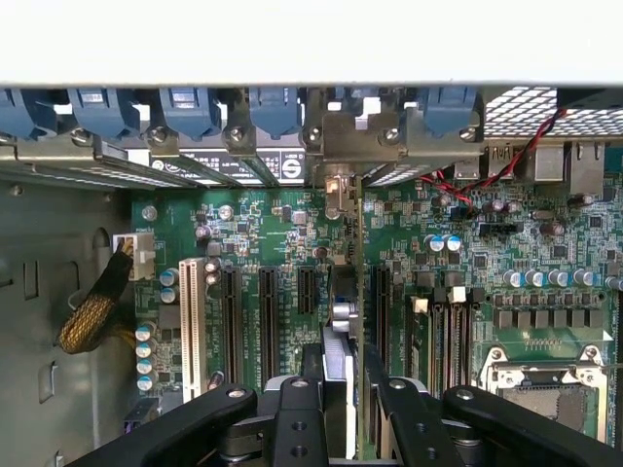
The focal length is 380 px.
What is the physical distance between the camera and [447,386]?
21.6cm

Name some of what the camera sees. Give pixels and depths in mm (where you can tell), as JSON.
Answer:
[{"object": "processor socket", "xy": [545, 380], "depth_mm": 216}, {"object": "green motherboard", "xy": [274, 234], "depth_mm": 211}, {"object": "braided cable", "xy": [92, 311]}]

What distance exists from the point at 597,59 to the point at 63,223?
0.18 metres

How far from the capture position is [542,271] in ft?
0.71

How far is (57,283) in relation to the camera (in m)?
0.16

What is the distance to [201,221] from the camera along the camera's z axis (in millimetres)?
211

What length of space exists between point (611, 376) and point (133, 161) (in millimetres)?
272

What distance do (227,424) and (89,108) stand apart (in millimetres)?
81

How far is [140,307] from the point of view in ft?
0.69

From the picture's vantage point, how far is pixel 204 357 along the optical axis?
0.686 ft

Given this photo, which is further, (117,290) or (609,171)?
(609,171)

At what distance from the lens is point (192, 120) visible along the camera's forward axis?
8.9cm

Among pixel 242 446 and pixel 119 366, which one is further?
pixel 119 366

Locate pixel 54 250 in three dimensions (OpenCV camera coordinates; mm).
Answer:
(-106, 5, 156)

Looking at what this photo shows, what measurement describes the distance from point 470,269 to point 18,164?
0.21m

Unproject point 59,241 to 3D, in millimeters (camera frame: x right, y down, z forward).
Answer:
(-106, 2, 161)

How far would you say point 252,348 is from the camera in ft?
0.70
